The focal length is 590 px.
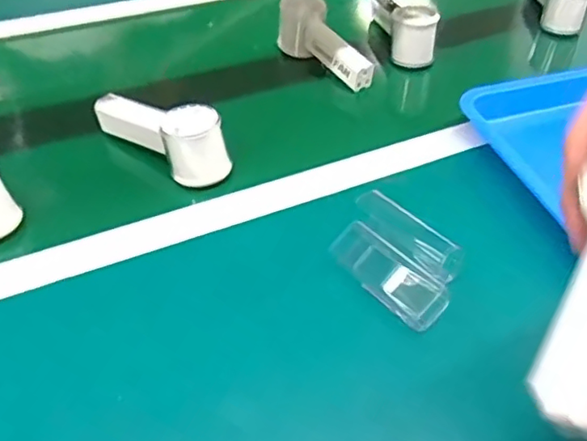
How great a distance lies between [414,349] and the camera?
0.454 m

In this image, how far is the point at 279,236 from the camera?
1.664ft

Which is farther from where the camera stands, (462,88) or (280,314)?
(462,88)

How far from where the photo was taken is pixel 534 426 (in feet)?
1.323

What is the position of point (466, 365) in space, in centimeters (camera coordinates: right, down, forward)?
(13.5, 11.3, 44.2)

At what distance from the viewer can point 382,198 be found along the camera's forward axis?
1.662ft

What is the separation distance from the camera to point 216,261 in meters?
0.499

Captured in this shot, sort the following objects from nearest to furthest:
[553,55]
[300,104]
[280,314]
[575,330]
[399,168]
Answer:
[575,330]
[280,314]
[399,168]
[300,104]
[553,55]

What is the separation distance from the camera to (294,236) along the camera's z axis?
19.82 inches

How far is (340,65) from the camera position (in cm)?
72.0

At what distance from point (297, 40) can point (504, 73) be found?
337 mm

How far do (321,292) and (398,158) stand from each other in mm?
194

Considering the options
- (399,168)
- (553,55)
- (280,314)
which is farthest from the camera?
(553,55)

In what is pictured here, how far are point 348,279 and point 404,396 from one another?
0.343 ft

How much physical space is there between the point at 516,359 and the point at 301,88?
1.446ft

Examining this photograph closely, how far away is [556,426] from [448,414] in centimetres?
7.8

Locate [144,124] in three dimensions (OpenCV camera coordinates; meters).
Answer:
(-0.141, -0.091, 0.604)

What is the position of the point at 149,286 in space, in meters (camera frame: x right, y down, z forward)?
(-0.114, 0.054, 0.490)

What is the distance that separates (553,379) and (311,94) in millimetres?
460

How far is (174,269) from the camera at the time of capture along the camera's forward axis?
49.7 cm

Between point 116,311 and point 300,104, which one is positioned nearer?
point 116,311

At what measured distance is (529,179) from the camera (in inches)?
22.18

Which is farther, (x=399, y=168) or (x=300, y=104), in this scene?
(x=300, y=104)
